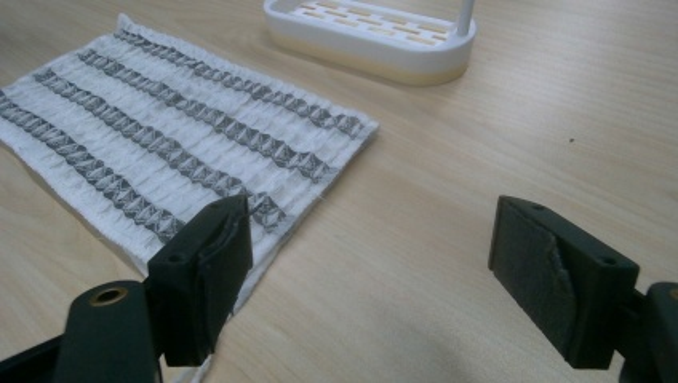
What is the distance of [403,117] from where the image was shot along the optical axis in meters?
0.213

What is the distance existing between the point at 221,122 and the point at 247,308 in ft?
0.440

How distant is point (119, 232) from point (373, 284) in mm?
138

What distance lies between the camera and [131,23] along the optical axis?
1.087 feet

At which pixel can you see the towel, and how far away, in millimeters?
(176,152), 218 millimeters

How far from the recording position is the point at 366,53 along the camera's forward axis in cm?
23.1

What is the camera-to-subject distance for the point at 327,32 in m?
0.240

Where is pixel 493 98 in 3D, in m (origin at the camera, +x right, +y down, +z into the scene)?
(0.096, -0.059, 0.213)

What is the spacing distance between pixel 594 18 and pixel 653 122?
0.389 feet

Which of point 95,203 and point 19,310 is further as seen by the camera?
point 95,203

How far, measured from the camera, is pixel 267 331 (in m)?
0.141

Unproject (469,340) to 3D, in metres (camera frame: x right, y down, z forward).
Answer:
(0.049, 0.055, 0.129)

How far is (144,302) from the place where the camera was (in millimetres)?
61

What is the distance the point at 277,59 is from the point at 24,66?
24.7 cm

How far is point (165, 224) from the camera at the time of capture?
0.183m

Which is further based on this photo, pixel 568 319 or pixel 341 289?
pixel 341 289

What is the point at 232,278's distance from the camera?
3.27 inches

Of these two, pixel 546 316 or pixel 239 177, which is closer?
pixel 546 316
